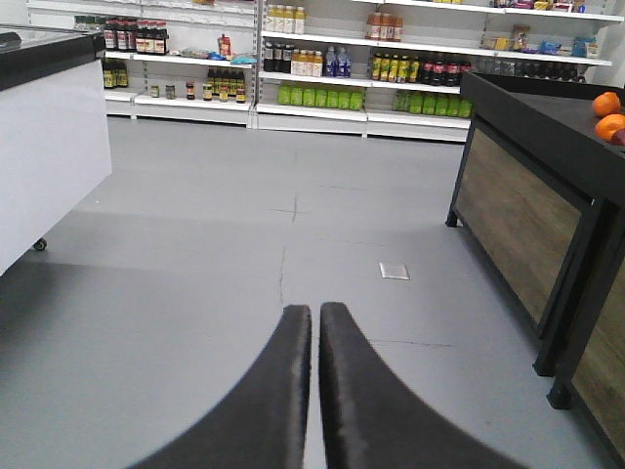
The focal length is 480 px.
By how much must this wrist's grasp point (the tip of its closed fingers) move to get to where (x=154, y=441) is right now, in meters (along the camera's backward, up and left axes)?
(-1.084, -0.519, 0.383)

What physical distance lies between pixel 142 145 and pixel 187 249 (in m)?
1.528

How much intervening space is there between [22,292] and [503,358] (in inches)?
64.85

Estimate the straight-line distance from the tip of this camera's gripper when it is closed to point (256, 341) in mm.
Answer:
1507

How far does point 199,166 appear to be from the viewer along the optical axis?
118.45 inches

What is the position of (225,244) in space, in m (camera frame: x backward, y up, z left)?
(-2.137, -0.115, 0.375)

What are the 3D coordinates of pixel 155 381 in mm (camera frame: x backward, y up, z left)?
(-1381, -462, 437)

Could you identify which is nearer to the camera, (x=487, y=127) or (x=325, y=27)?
(x=487, y=127)

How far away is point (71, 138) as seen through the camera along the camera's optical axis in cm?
153.8

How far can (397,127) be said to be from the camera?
3.921 m

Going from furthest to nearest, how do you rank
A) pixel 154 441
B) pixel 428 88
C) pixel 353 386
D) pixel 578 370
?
1. pixel 428 88
2. pixel 578 370
3. pixel 154 441
4. pixel 353 386

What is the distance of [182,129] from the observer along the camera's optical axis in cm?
374.8

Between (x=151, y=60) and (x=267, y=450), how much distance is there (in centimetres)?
407.7

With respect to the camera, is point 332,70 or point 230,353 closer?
point 230,353

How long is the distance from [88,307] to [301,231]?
0.996 m

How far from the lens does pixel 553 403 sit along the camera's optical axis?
1.392 m

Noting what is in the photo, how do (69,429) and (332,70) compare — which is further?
(332,70)

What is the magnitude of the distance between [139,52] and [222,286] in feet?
8.828

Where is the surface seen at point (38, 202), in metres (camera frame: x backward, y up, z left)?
(-1.366, 0.045, 0.758)

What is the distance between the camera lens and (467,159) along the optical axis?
7.510 ft

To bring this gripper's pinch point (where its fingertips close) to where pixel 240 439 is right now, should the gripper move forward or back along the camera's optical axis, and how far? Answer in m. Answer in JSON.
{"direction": "back", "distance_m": 0.056}

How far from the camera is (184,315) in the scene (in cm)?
166.7

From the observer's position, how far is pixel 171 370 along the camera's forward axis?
1.425 meters

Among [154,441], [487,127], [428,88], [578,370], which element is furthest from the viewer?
[428,88]

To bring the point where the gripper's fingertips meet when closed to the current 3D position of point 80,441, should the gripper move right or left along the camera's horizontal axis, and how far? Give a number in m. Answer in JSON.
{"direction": "left", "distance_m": 0.557}

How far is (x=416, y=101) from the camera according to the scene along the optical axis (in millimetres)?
4042

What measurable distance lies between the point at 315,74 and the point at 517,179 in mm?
2396
